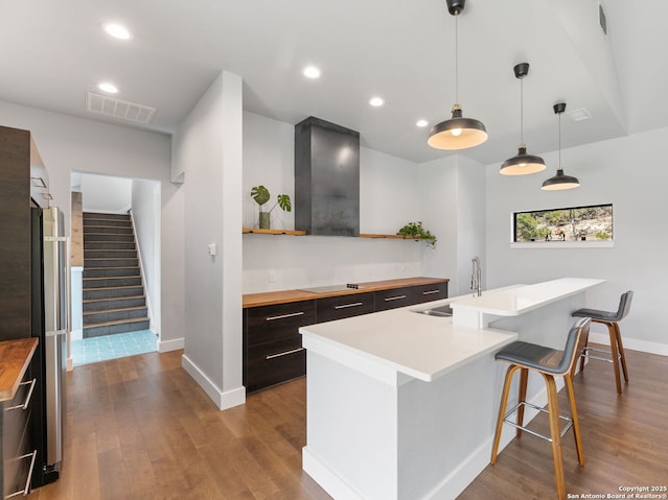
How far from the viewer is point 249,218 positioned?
3.59 metres

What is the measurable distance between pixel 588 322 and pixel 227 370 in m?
2.63

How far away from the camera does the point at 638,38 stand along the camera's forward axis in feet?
9.85

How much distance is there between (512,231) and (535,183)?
2.66 ft

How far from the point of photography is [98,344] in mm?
4401

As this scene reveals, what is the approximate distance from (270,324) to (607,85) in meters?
4.02

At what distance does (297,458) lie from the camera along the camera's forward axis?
6.69ft

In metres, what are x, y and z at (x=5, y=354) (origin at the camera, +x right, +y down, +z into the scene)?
(-1.53, 0.49, 1.50)

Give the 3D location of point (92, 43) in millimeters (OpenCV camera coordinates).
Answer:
(-1748, -1498, 2334)

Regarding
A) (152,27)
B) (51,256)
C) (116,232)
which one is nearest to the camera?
(51,256)

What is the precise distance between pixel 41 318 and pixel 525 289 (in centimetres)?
341

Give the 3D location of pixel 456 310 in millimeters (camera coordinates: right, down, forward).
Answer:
(746, 370, 1969)

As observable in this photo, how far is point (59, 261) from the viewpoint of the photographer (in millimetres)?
1884

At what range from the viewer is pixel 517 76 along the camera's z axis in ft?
8.75

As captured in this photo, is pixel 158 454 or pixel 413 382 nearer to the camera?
pixel 413 382

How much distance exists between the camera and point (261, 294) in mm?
3471

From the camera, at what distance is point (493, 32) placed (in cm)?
220

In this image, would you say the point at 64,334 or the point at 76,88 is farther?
the point at 76,88

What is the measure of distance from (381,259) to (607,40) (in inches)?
135

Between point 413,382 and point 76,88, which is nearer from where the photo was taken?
point 413,382

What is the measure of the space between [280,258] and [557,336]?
9.56 feet

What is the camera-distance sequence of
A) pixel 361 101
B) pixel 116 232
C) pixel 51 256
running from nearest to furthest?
1. pixel 51 256
2. pixel 361 101
3. pixel 116 232

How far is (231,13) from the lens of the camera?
80.5 inches
